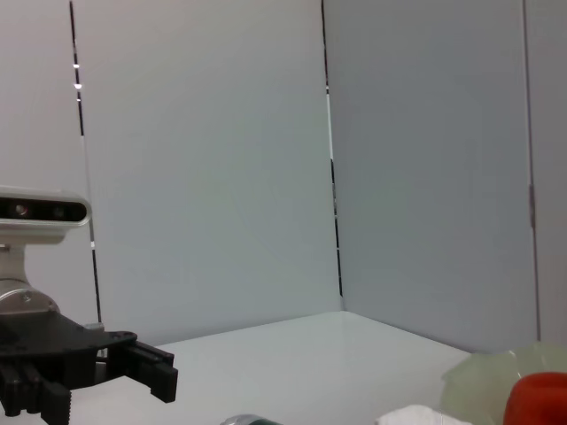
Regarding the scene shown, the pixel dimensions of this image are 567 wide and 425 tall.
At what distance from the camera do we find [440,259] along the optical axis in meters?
0.726

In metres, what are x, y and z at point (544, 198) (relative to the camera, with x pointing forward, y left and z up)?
(0.575, -0.270, 0.016)

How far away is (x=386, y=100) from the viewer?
2.615ft

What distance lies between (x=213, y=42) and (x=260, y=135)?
0.536 feet

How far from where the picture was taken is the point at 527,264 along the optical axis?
0.603 m

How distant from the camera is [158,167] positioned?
0.835 metres

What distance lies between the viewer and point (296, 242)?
36.48 inches

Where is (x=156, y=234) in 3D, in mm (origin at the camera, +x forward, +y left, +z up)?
(840, 208, -32)

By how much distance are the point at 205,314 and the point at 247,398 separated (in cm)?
29.9

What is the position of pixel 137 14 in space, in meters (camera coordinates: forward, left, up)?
(0.814, 0.228, 0.300)

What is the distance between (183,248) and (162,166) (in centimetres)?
13.4

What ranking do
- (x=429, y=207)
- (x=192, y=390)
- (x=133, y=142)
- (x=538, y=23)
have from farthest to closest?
1. (x=133, y=142)
2. (x=429, y=207)
3. (x=192, y=390)
4. (x=538, y=23)

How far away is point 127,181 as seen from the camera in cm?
81.9

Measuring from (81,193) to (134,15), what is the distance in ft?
0.914

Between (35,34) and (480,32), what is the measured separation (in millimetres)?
596

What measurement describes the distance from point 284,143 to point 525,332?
478mm

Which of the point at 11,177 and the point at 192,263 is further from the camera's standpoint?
the point at 192,263

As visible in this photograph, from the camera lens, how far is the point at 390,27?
0.776 meters

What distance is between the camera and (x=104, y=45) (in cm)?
79.9

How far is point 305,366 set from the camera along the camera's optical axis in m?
0.686

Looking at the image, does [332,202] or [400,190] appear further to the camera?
[332,202]

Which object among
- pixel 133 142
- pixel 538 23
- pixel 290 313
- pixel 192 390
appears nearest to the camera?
pixel 538 23

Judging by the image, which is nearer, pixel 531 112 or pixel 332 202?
pixel 531 112
